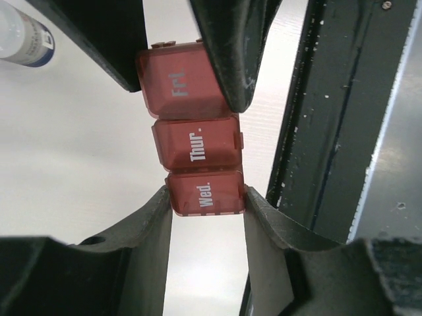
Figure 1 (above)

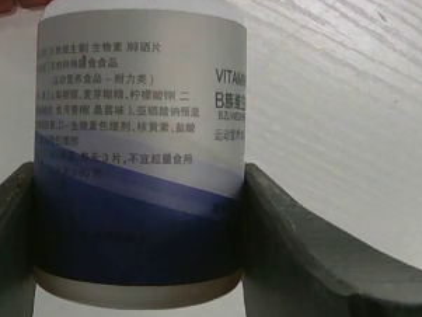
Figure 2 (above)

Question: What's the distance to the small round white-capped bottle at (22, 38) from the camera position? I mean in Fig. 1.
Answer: Roughly 233 mm

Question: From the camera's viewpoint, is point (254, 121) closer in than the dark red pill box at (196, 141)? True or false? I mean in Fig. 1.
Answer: False

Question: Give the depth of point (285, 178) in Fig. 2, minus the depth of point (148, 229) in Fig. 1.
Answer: 152 mm

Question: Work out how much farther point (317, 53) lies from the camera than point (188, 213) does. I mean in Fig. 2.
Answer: Roughly 119 mm

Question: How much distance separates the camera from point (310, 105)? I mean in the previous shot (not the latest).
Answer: Roughly 336 mm

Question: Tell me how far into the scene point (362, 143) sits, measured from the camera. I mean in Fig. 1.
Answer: Roughly 351 mm

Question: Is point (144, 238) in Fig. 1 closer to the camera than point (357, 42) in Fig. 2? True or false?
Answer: True

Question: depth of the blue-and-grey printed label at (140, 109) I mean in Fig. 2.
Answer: Roughly 109 mm

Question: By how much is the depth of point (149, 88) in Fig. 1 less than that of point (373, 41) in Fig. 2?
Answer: 127 mm

